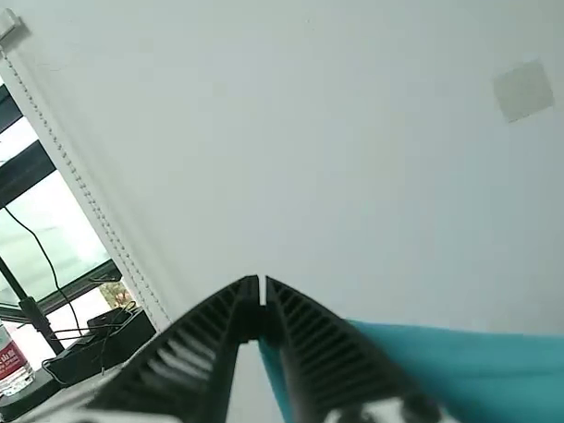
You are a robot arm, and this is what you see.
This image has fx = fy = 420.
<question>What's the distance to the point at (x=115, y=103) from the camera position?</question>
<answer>The distance between the lens and the point at (x=115, y=103) is 59.2 centimetres.</answer>
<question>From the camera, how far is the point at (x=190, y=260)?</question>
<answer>Seen from the camera, the point at (x=190, y=260) lies at a depth of 62.3 centimetres.</answer>
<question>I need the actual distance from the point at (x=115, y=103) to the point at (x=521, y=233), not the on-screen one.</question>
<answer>The segment joining the point at (x=115, y=103) and the point at (x=521, y=233) has a length of 57.2 centimetres.</answer>
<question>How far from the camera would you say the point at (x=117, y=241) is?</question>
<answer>The distance between the lens and the point at (x=117, y=241) is 63.1 centimetres.</answer>
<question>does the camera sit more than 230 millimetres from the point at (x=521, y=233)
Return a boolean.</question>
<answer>True</answer>
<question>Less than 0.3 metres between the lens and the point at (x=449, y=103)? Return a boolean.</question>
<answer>False</answer>
